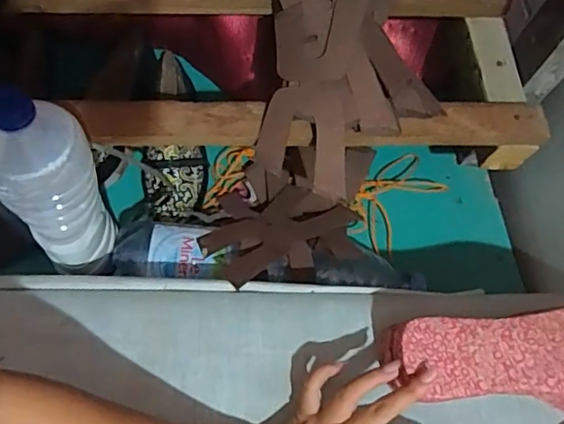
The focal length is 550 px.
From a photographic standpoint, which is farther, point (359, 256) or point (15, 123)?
point (359, 256)

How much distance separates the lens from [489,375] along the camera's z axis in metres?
0.456

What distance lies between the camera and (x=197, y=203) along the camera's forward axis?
66.7 centimetres

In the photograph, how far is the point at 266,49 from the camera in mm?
657

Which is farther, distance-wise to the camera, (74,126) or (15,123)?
(74,126)

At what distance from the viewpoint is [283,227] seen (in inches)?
24.70

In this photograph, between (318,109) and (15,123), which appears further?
(318,109)

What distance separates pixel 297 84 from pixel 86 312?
0.278m

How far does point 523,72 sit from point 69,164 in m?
0.469

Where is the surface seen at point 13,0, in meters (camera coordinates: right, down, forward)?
(-0.284, -0.222, 0.544)

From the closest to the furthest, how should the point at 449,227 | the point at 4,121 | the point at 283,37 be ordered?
the point at 4,121, the point at 283,37, the point at 449,227

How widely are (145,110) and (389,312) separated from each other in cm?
28.8

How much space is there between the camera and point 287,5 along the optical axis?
1.760 ft

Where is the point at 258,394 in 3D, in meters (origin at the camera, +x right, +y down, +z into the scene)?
(-0.021, 0.148, 0.484)

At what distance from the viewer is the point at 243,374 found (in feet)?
1.603

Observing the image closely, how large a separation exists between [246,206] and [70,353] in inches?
10.71

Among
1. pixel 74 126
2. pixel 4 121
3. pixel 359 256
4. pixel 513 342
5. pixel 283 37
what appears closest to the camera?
pixel 4 121

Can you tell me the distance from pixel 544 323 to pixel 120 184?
0.488 metres

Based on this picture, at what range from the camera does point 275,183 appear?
68.5 centimetres

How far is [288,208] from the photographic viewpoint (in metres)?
0.661

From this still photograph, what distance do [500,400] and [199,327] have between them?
26.4 centimetres

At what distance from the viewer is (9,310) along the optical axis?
481mm

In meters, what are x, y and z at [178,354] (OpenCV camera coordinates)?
(-0.090, 0.118, 0.487)
